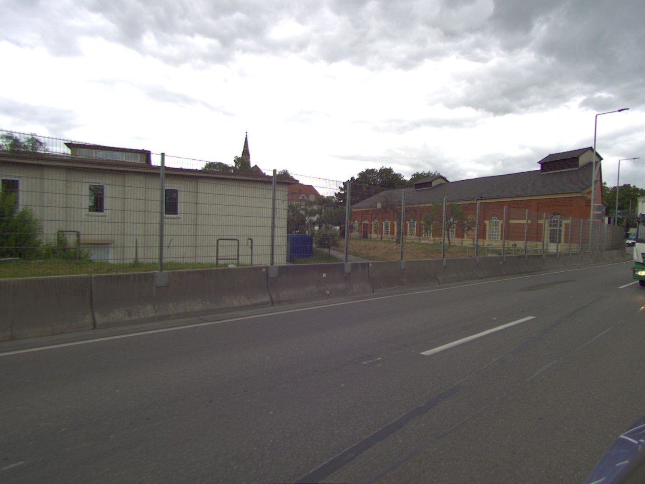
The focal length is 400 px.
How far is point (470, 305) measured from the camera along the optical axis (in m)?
9.00

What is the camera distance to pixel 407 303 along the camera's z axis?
915 centimetres

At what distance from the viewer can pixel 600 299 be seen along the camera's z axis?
400 inches

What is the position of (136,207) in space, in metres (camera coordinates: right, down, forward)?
(-9.89, -1.77, 20.95)

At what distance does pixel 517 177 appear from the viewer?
147 feet

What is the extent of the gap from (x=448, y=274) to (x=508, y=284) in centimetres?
187

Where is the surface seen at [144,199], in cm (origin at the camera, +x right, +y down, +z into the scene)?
(-955, -218, 2119)

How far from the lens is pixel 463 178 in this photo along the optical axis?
181ft

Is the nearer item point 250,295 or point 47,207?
point 250,295

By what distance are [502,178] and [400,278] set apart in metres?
40.4

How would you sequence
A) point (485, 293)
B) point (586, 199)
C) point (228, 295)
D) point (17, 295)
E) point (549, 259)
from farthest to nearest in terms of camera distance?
point (586, 199)
point (549, 259)
point (485, 293)
point (228, 295)
point (17, 295)

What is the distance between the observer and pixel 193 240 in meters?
22.3

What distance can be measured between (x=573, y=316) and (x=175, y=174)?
19.6 meters

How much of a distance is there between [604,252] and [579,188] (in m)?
5.74

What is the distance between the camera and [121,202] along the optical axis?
20762 millimetres

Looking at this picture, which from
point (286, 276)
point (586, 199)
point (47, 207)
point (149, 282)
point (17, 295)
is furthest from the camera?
point (586, 199)

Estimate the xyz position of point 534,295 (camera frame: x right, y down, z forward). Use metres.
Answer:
(5.69, 1.37, 10.93)

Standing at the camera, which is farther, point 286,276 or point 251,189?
point 251,189

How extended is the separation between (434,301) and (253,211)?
15800mm

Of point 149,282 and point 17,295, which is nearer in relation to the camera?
point 17,295

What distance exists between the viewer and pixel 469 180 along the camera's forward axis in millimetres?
52616

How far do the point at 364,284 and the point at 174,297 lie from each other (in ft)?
17.4

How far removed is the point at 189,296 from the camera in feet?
24.5
